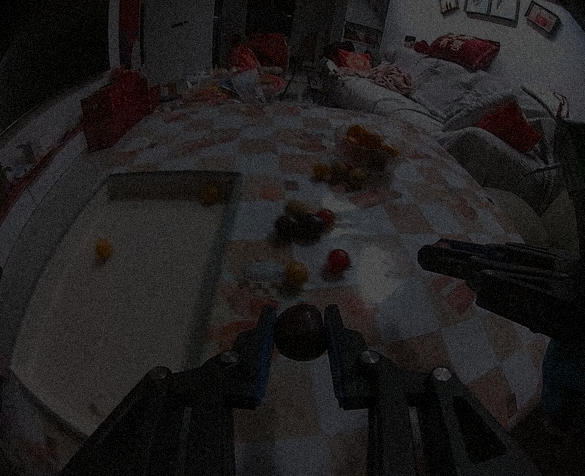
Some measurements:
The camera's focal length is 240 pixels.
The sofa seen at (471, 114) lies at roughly 754 mm from the camera.
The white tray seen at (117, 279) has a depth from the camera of 188 mm.
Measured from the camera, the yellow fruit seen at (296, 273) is 203 mm away.
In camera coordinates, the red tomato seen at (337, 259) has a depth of 218 mm.
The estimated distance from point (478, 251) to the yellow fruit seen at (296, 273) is 150 mm.
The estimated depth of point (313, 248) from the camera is 245 mm.
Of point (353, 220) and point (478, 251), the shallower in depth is point (478, 251).
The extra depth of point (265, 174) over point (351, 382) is 267 mm.
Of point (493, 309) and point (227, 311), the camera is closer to point (493, 309).
